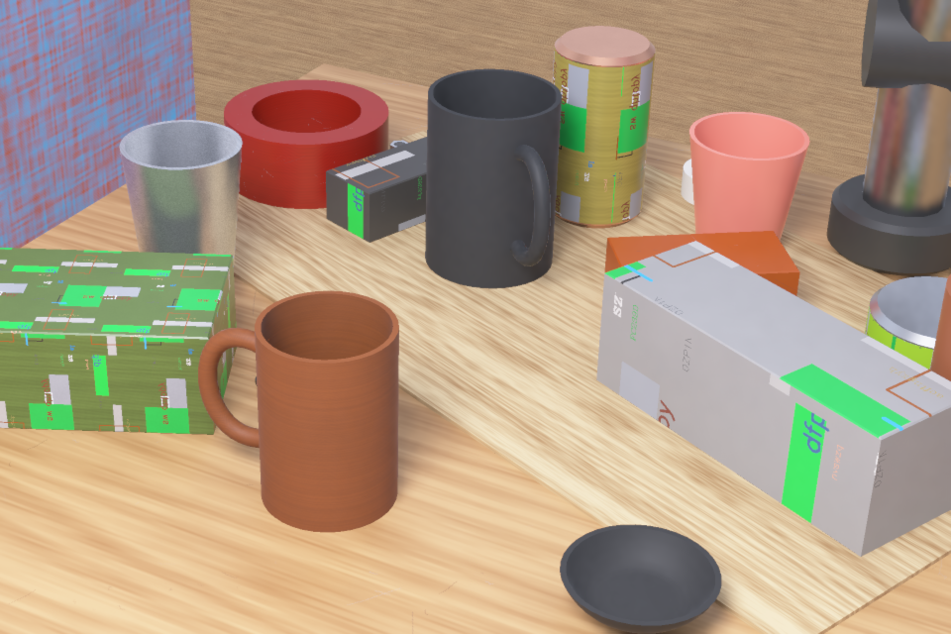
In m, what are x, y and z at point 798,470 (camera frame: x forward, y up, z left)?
(0.879, -0.078, -0.164)

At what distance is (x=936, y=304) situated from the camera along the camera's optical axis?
3.333 ft

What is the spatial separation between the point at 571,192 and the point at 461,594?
1.301 ft

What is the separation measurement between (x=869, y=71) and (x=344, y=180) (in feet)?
1.121

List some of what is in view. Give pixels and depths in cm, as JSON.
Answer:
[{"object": "cup", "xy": [744, 181], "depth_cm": 109.0}]

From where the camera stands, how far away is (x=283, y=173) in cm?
116.7

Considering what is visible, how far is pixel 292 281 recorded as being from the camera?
3.576 ft

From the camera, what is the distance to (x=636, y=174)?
3.791 feet

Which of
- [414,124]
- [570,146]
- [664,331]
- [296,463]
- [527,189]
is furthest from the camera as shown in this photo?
[414,124]

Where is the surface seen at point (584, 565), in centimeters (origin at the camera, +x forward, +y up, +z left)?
(83.2, -11.9, -5.3)

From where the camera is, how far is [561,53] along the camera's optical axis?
1120mm

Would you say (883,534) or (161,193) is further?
(161,193)

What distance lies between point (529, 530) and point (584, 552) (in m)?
0.050

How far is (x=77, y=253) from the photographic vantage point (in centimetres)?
99.0

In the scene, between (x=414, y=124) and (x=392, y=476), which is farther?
(x=414, y=124)

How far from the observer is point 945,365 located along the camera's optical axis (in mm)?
880

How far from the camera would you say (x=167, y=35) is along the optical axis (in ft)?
4.767

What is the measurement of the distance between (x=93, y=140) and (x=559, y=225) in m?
0.437
